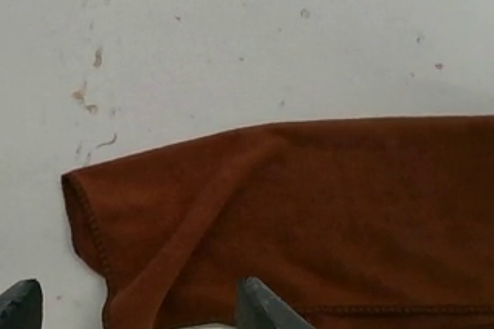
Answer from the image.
fingertip-to-brown cloth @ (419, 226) lateral offset: right 17 cm
estimated depth of the brown cloth: 40 cm
